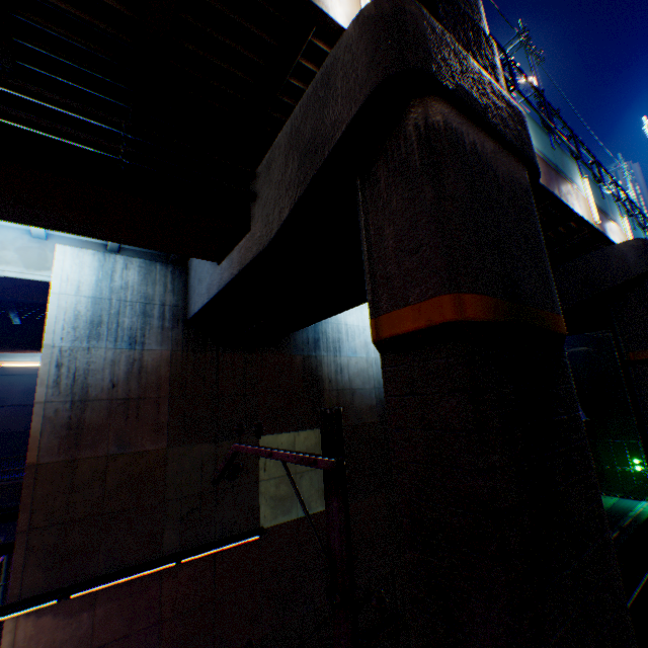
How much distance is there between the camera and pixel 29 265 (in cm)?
902

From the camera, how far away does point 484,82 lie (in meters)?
5.37

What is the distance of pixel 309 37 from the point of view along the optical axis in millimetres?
4871

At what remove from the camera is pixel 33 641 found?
7.47m

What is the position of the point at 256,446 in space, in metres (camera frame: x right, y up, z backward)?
(-0.76, -1.37, -3.65)

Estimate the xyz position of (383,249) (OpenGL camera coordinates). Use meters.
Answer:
(0.82, 1.03, -4.50)

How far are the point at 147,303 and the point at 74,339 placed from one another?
220 centimetres

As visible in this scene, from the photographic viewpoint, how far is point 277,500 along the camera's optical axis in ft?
37.9

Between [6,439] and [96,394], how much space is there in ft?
134

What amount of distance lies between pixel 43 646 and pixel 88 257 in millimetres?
9808

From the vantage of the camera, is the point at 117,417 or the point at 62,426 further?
the point at 117,417

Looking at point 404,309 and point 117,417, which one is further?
point 117,417

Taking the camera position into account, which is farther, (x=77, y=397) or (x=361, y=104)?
(x=77, y=397)

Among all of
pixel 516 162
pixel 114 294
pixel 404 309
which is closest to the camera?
pixel 404 309

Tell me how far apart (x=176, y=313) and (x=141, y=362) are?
1950 millimetres

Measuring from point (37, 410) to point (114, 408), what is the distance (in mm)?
1689

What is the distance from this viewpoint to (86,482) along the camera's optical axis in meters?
8.63

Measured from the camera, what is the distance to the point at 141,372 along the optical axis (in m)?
9.97

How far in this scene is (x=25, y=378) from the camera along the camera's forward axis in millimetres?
32500

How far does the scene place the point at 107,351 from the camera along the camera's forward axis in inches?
377

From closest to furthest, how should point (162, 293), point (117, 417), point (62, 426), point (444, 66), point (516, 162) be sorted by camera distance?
point (444, 66) < point (516, 162) < point (62, 426) < point (117, 417) < point (162, 293)

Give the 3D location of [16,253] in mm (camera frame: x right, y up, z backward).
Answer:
(-8447, 1934, -8906)

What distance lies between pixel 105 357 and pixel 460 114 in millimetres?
10469
